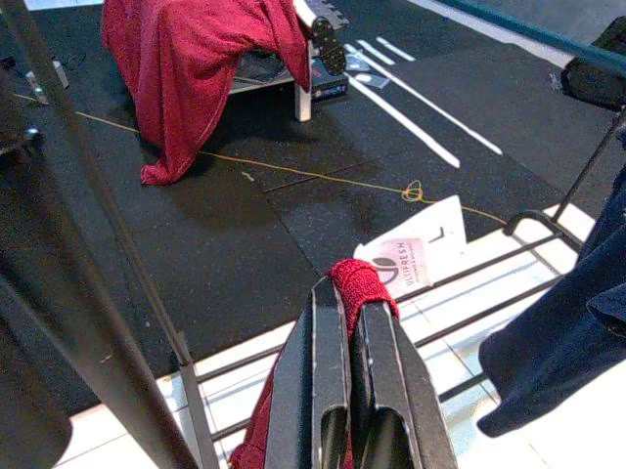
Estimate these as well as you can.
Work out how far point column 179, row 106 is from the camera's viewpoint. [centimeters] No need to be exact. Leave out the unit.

113

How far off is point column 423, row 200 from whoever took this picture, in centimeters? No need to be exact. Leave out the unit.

128

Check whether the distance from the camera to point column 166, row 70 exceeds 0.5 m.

Yes.

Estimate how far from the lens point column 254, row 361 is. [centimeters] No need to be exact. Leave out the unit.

77

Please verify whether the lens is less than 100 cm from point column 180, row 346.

Yes.

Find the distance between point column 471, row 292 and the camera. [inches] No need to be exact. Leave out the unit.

41

